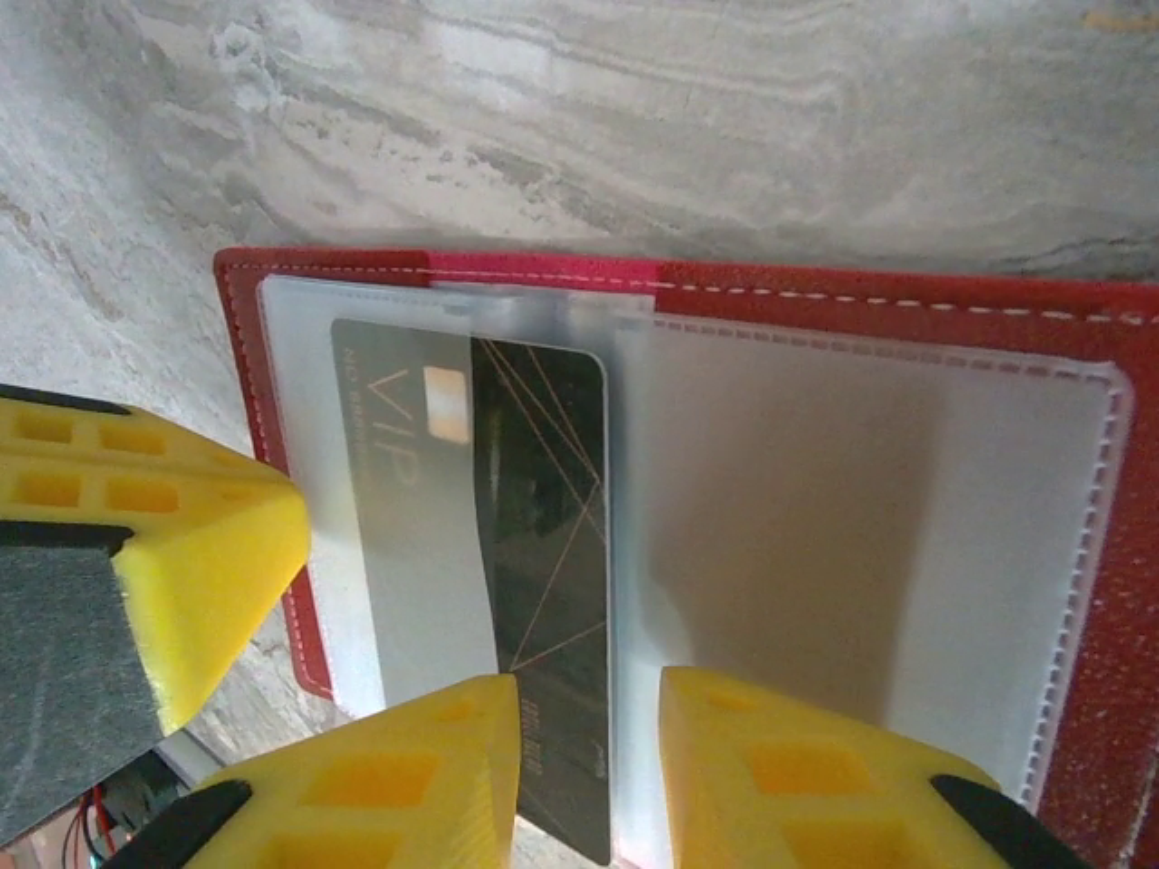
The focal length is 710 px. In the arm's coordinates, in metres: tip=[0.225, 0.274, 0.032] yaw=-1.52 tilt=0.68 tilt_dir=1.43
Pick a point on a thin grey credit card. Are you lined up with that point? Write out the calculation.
Thin grey credit card: pixel (437, 402)
Where the gripper would land if lowered vertically: (642, 657)
Offset right in the image: about -0.036 m
Offset up in the image: about 0.034 m
Image right, in the arm's axes = (cos(yaw), sin(yaw)) = (cos(-1.52), sin(-1.52)) = (0.051, -0.999)
Image up, in the arm's axes = (-sin(yaw), cos(yaw)) = (0.999, 0.051)
Move = offset right * image right + offset up * image up = -0.036 * (0.051, -0.999) + 0.034 * (0.999, 0.051) = (0.032, 0.038) m
Target = tip + move = (0.225, 0.274) + (0.032, 0.038) = (0.257, 0.312) m
Distance to move = sqrt(0.032^2 + 0.038^2) = 0.050 m
Lined up (within 0.02 m)? 0.050 >= 0.02, so no
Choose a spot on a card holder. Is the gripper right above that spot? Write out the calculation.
Card holder: pixel (911, 462)
Where the gripper would land if lowered vertically: (642, 657)
Offset right in the image: about 0.032 m
Offset up in the image: about 0.037 m
Image right, in the arm's axes = (cos(yaw), sin(yaw)) = (cos(-1.52), sin(-1.52)) = (0.051, -0.999)
Image up, in the arm's axes = (-sin(yaw), cos(yaw)) = (0.999, 0.051)
Move = offset right * image right + offset up * image up = 0.032 * (0.051, -0.999) + 0.037 * (0.999, 0.051) = (0.039, -0.030) m
Target = tip + move = (0.225, 0.274) + (0.039, -0.030) = (0.264, 0.244) m
Distance to move = sqrt(0.039^2 + (-0.030)^2) = 0.049 m
Lined up (within 0.02 m)? 0.049 >= 0.02, so no
